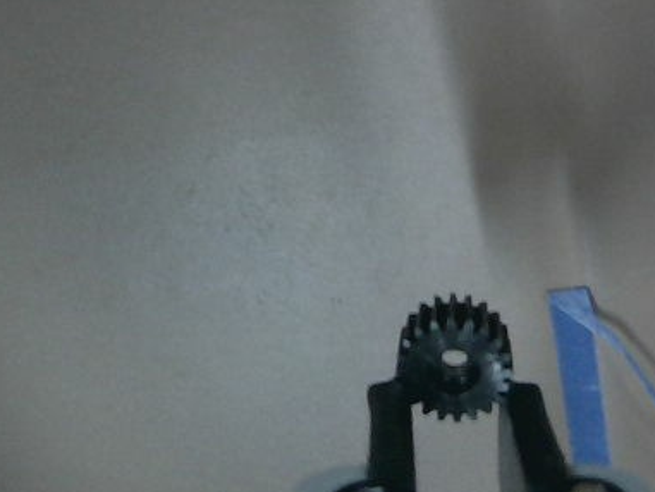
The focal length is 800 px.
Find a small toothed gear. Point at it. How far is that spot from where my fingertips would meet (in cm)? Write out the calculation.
Where the fingertips would meet: pixel (454, 434), depth ≈ 16.0 cm
Small toothed gear: pixel (454, 362), depth ≈ 16.9 cm
Forward = object depth − fingertip depth = 16.9 − 16.0 = 0.9 cm
Right of the fingertips ≈ 0.1 cm
Down from the fingertips ≈ -1.2 cm
Total distance = √(forward² + right² + down²) = √(0.9² + 0.1² + (-1.2)²) = 1.5 cm
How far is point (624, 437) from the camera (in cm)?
21.6
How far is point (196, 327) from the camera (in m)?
0.219
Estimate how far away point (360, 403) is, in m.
0.221
